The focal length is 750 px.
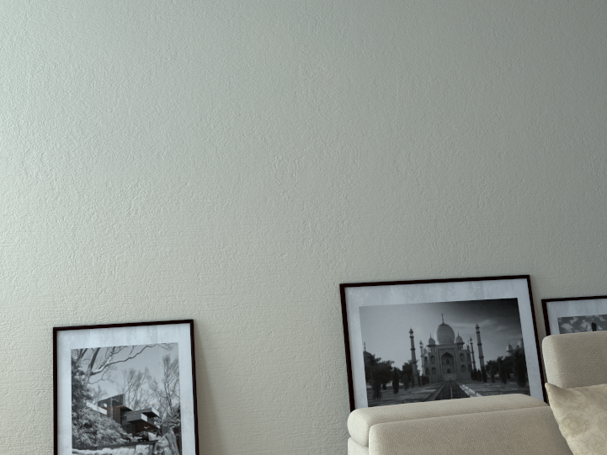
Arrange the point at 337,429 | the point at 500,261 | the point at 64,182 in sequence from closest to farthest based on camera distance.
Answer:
the point at 64,182, the point at 337,429, the point at 500,261

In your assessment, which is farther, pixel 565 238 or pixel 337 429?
pixel 565 238

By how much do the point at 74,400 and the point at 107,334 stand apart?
359 mm

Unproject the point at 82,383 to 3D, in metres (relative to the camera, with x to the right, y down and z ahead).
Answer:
(-1.11, 0.79, 3.80)

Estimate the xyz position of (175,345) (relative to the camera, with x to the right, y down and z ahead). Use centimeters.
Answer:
(-67, 62, 393)

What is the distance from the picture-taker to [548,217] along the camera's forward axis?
4499 millimetres

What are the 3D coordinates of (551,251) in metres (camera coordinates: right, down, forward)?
(1.51, 0.15, 4.49)

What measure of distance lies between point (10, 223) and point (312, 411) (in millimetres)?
1866

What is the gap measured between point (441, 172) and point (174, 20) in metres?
1.73

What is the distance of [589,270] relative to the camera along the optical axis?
4.54 metres

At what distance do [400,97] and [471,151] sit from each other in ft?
1.76

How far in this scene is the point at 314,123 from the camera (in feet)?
13.8

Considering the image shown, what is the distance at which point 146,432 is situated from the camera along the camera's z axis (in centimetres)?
381

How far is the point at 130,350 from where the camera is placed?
153 inches

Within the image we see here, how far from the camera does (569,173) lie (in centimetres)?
455

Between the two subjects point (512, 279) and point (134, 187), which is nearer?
point (134, 187)

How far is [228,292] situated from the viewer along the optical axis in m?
4.04

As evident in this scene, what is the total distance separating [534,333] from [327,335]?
1.24 metres

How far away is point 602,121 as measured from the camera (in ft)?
15.2

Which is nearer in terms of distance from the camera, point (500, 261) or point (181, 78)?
point (181, 78)

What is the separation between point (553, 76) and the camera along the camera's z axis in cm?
456

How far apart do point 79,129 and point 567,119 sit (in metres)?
2.87

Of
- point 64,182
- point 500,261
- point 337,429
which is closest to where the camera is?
point 64,182
